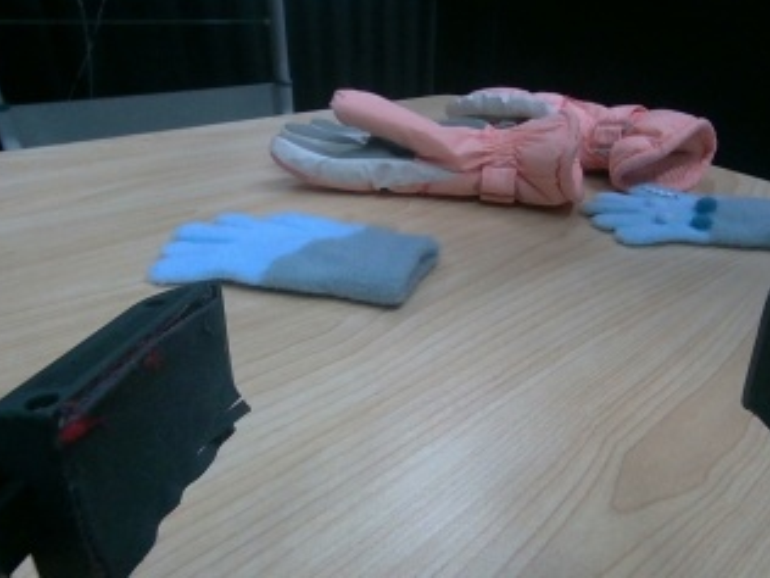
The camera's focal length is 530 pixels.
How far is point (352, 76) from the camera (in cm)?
178.9
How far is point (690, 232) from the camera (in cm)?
31.3
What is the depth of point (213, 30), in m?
1.52
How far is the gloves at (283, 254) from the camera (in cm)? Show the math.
Actual size ~ 13.6 cm
Edge pixels: (169, 243), (429, 269)
Size in pixels = sqrt((429 - 169)**2 + (269 - 243)**2) = 261 px
Depth = focal length * actual size / size in pixels = 530 * 13.6 / 261 = 27.6 cm
